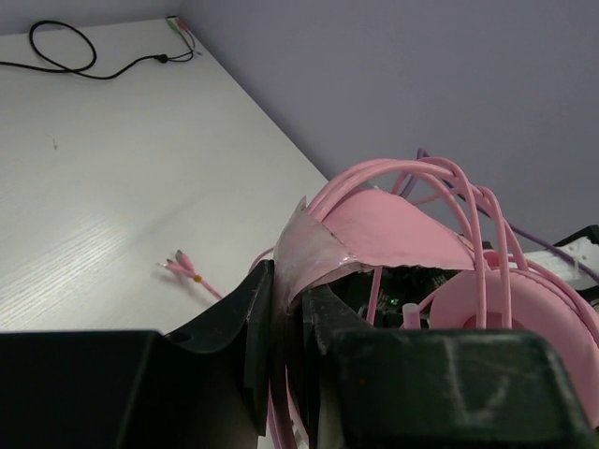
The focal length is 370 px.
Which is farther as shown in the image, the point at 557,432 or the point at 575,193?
the point at 575,193

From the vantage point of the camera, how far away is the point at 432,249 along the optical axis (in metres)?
0.15

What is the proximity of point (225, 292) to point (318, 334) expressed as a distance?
0.51 meters

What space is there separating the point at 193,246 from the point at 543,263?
0.49 metres

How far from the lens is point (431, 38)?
65.2 centimetres

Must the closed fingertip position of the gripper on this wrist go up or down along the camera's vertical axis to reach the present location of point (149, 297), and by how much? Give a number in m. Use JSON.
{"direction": "down", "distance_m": 0.075}

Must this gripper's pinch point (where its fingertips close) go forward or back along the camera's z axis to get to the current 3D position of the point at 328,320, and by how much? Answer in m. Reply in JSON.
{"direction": "back", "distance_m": 0.064}

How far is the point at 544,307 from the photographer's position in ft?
0.64

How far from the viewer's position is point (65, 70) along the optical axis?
0.57 m

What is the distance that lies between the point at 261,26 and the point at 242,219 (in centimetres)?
43.1

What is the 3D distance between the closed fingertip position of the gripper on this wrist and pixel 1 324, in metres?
0.40

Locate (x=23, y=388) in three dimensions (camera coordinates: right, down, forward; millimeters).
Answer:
(-24, 14, 31)

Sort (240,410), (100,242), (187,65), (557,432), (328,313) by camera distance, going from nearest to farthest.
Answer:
(557,432)
(240,410)
(328,313)
(100,242)
(187,65)

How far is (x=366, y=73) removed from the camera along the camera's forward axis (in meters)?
0.73

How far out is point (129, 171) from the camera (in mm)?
561

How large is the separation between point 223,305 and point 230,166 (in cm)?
63.2

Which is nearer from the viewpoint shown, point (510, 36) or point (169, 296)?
point (169, 296)

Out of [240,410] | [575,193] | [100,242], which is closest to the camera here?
[240,410]

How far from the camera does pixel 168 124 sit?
0.66 m

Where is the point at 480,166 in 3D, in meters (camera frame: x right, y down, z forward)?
(0.359, -0.128, 0.732)

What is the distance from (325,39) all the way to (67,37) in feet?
1.52

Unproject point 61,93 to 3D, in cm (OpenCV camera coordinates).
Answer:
(-36.8, -20.9, 55.3)

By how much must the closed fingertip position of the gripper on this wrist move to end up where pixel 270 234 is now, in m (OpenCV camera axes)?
(-0.052, -0.008, 0.531)

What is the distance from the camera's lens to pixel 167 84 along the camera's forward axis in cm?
70.4

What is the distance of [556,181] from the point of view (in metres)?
0.68

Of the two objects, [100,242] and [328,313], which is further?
[100,242]

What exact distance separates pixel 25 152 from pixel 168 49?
1.313 ft
